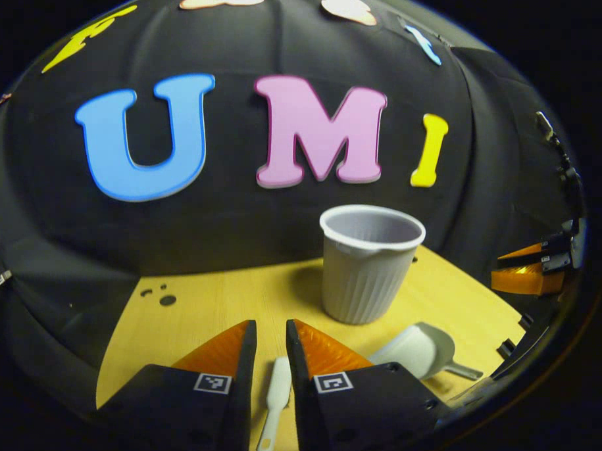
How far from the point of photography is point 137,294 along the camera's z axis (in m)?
0.460

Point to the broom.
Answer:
(275, 398)

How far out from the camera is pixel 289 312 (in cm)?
47.9

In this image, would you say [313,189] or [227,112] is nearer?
[227,112]

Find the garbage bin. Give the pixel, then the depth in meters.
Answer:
(368, 266), 0.354 meters

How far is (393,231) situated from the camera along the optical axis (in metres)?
0.484

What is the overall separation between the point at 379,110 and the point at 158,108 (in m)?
0.563

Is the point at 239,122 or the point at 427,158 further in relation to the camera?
the point at 427,158

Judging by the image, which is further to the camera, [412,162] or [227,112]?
[412,162]

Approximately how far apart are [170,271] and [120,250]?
0.165 m

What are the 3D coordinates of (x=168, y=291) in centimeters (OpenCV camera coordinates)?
(-38.5, 22.6, 50.3)

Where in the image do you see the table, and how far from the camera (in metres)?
(214, 309), 0.465 metres

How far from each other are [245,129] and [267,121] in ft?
0.174

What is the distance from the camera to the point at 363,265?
14.10 inches

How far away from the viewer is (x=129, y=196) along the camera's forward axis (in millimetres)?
349

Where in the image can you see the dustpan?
(416,350)

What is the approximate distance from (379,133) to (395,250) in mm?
404

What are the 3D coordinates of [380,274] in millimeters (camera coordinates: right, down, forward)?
(148, 99, 357)

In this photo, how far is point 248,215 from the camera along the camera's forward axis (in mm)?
507

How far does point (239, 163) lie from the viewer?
1.429ft

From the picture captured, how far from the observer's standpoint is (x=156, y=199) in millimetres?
393
